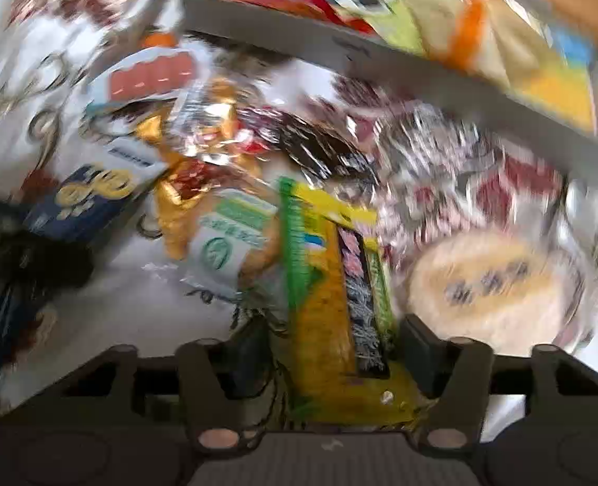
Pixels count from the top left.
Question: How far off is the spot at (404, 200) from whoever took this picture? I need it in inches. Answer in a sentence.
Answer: Along the camera's viewing axis, the spot at (404, 200) is 8.0 in out.

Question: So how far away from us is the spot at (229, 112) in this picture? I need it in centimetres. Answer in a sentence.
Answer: The depth of the spot at (229, 112) is 21.1 cm.

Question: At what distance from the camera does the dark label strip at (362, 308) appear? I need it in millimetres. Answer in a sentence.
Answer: The distance from the camera to the dark label strip at (362, 308) is 139 mm.

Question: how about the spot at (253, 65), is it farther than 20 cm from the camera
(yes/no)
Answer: yes

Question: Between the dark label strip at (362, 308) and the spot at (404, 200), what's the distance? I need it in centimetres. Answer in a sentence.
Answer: The distance separating the dark label strip at (362, 308) and the spot at (404, 200) is roughly 8.7 cm.

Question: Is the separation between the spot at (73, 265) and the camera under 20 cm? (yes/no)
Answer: yes

